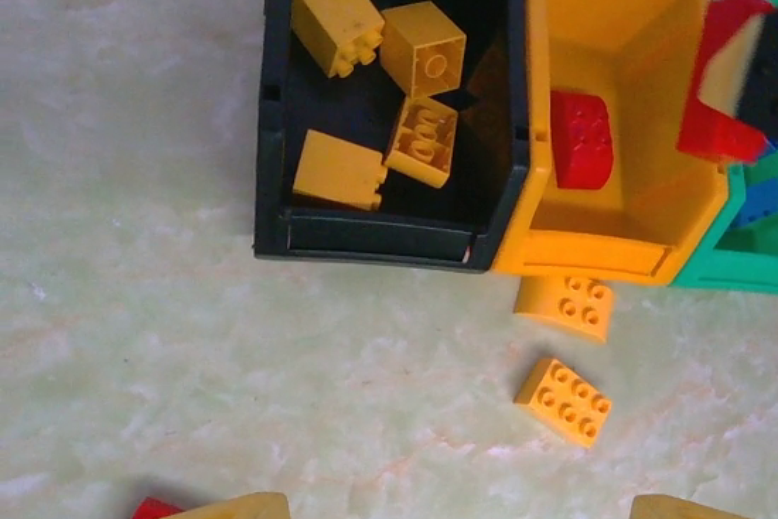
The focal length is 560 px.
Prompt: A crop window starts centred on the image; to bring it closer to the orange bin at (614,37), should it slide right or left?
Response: Right

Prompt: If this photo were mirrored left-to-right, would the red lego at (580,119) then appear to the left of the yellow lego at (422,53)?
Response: Yes

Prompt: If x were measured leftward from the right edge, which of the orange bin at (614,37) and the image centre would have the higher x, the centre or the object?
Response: The centre

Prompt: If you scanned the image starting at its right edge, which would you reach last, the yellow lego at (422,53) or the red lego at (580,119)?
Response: The yellow lego

